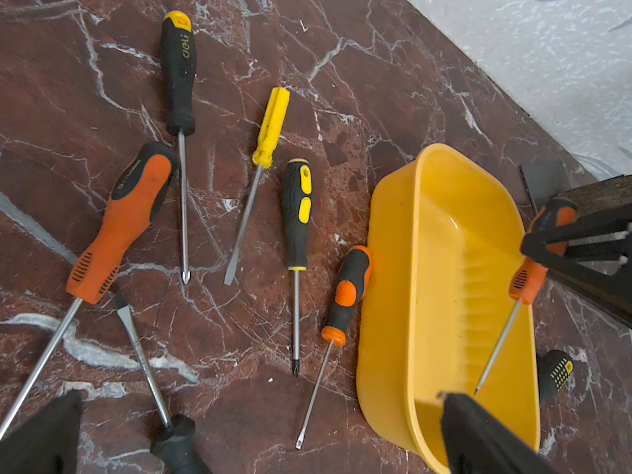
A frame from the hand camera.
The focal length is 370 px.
[request] How much is the distance from the storage box at (385,334) to point (459,91)? Round it.
[reply] ~0.37 m
[request] From this vantage point, how far off is the storage box at (385,334)? Round it.
[reply] ~0.30 m
[request] how far between point (318,339) and point (49,362)
Round it.
[reply] ~0.19 m
[request] does point (318,339) sit further than 0.2 m away from the lens
True or false?
[reply] true
[request] Which would the camera see as farther away: point (459,91) or point (237,446)?
[reply] point (459,91)
[request] Going by depth from the camera, is point (448,438) the nearer one relative to point (83,268)? True or false?
[reply] true
[request] Distance of point (392,54) relative to point (448,438)? Round it.
[reply] ~0.43 m
[request] Between point (49,362) and point (392,54), what's closest to the camera?
[reply] point (49,362)
